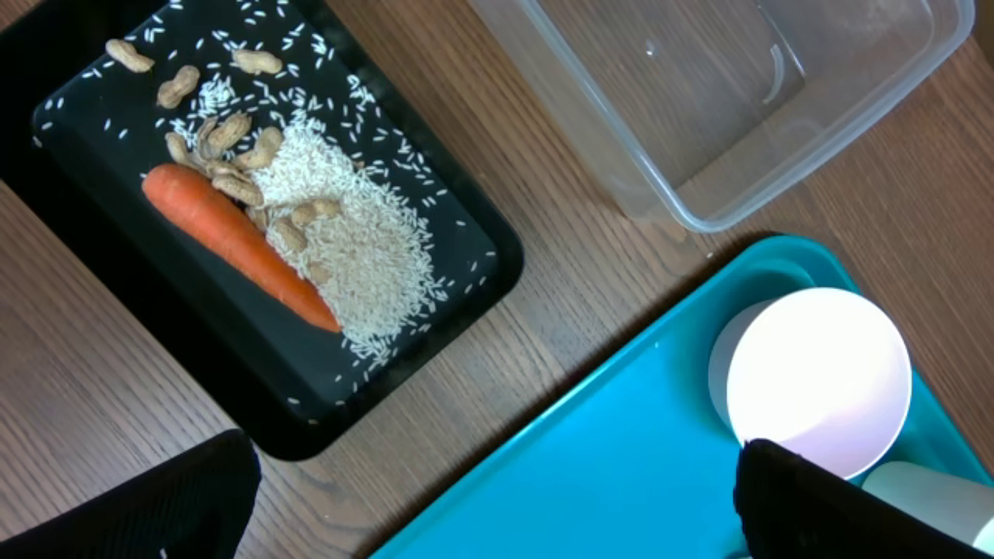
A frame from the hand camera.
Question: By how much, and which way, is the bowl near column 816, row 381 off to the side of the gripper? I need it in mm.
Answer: 211 to the right

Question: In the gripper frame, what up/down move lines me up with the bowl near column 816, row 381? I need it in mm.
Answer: 135 down

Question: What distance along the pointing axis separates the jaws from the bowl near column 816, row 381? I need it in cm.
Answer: 19.9

